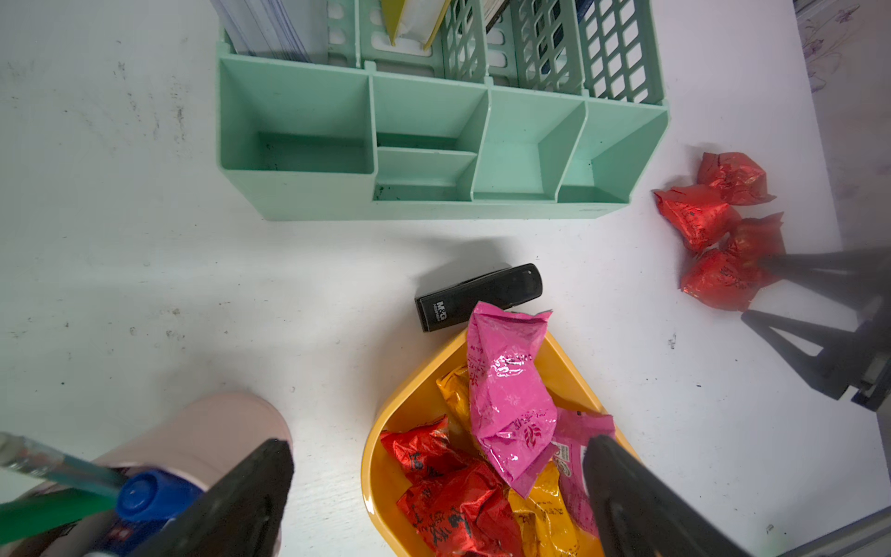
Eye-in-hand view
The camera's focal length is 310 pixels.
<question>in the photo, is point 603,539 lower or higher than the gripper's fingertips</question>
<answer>Point 603,539 is lower in the photo.</answer>
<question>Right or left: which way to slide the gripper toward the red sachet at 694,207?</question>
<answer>Right, no doubt.</answer>
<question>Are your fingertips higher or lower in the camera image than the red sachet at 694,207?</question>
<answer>In the camera image, the fingertips appear lower than the red sachet at 694,207.</answer>
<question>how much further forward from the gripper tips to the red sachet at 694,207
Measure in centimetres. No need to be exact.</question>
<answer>27 cm forward.</answer>
